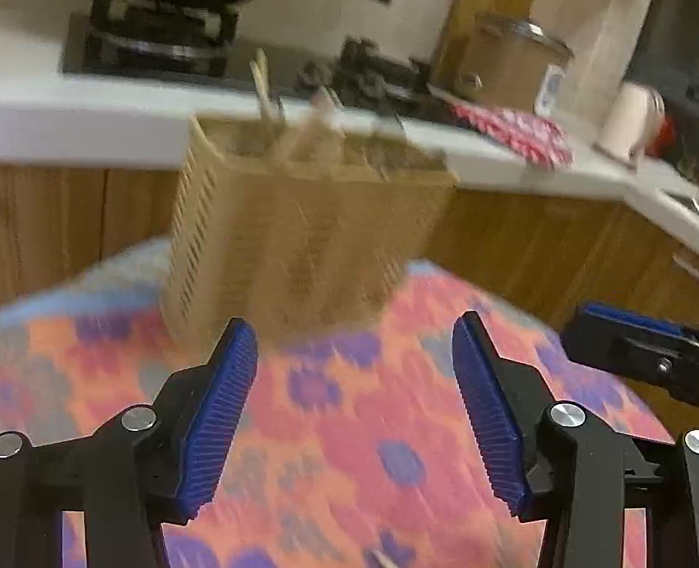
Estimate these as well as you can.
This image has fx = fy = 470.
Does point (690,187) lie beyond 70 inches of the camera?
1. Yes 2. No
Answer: 2.
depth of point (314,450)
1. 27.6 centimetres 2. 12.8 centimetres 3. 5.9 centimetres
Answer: 1.
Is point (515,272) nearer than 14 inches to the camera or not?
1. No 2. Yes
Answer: 1.
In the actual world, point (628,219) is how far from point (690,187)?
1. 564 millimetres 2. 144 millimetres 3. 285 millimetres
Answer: 1.
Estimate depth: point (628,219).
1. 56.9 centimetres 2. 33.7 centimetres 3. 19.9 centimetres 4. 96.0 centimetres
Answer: 4.
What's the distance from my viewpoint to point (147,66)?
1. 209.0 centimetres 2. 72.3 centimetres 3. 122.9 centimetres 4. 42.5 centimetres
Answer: 4.
